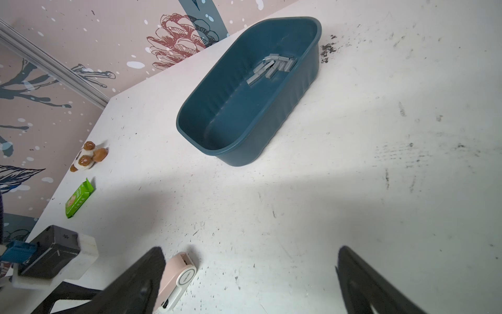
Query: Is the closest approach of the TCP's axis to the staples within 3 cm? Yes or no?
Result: no
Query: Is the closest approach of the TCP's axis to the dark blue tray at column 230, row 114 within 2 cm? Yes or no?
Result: no
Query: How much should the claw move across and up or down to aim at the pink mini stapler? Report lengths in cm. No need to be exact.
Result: left 8 cm, then down 12 cm
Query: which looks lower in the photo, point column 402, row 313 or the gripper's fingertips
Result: point column 402, row 313
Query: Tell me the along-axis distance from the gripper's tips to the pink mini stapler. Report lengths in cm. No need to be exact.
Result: approximately 6 cm
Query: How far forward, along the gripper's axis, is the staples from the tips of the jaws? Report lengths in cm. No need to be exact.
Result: approximately 31 cm
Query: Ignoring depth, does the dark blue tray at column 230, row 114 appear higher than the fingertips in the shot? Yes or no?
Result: yes
